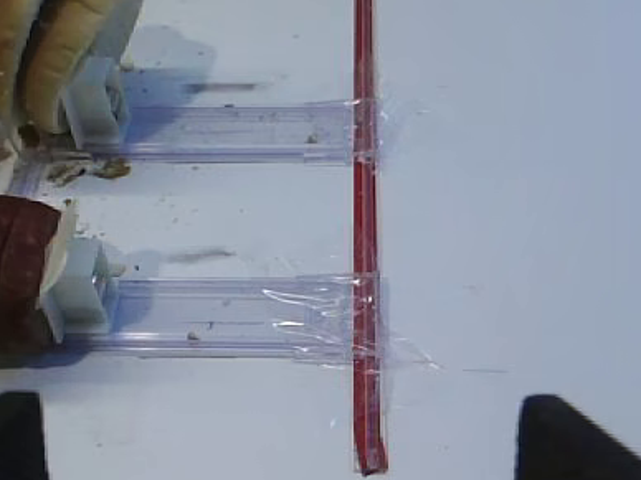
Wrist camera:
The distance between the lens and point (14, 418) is 10 centimeters.
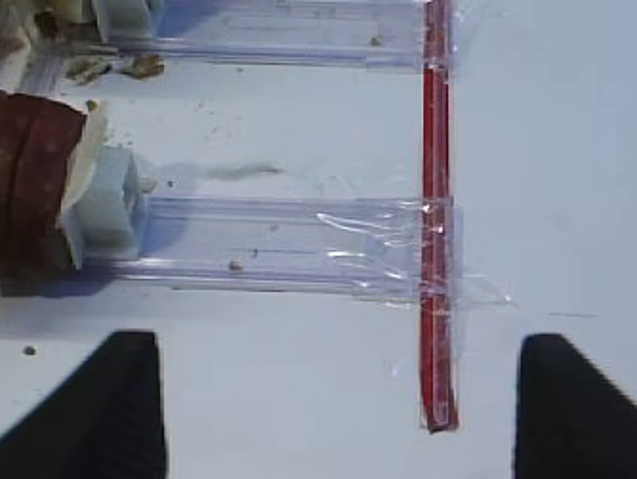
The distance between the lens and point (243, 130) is 37 centimeters.
